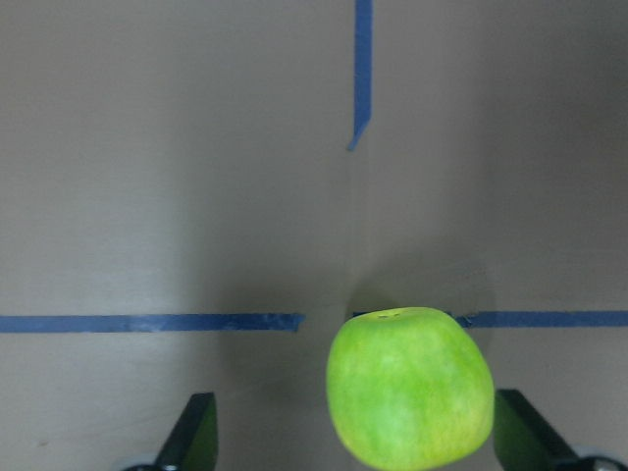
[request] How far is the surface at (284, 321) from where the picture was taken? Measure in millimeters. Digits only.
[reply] 266
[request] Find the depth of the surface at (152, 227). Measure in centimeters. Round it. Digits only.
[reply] 26
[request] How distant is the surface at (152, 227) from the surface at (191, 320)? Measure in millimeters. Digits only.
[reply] 58
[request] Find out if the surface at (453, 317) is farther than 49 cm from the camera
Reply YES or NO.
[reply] NO
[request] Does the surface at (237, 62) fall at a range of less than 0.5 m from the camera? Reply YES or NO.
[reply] YES
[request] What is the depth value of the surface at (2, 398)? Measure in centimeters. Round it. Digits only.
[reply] 27
